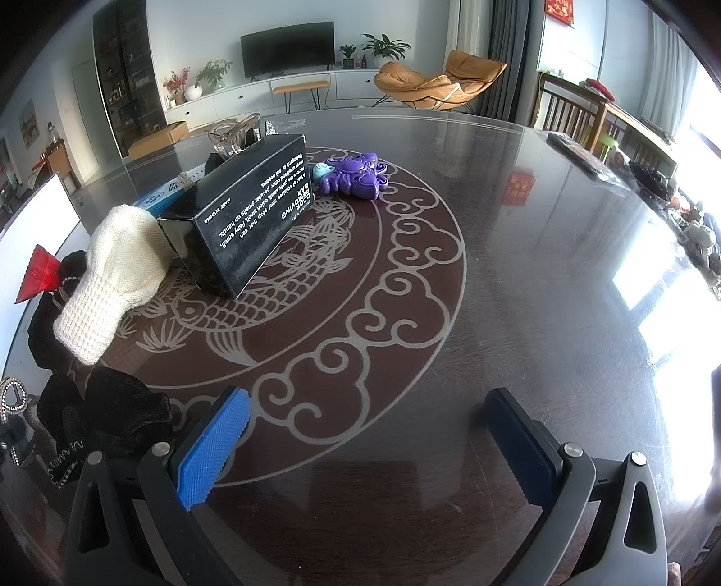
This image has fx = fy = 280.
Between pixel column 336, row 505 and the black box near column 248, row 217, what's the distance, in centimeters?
Roughly 14 cm.
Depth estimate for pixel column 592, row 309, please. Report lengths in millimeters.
Roughly 142 mm.
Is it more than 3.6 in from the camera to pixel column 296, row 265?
Yes.
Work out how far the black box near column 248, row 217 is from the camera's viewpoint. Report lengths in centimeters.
Roughly 13 cm.
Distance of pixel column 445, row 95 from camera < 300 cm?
Yes.
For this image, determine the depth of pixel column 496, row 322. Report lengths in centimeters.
Roughly 14 cm.
